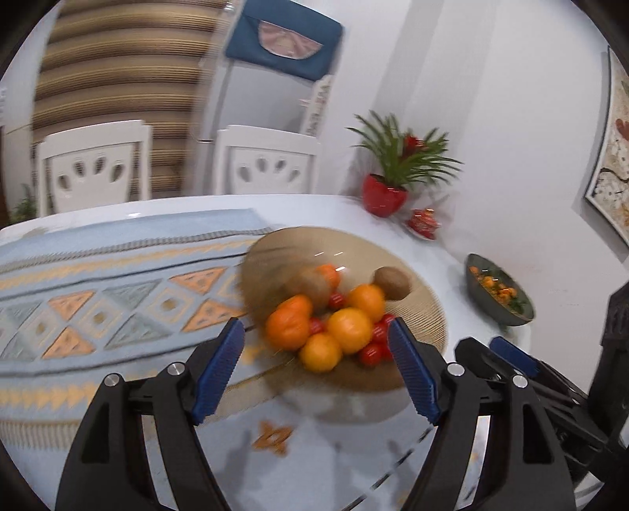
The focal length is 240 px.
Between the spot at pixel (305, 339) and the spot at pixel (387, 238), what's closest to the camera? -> The spot at pixel (305, 339), it seems.
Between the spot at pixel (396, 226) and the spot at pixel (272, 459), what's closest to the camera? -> The spot at pixel (272, 459), it seems.
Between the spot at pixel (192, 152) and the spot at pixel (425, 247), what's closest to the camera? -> The spot at pixel (425, 247), it seems.
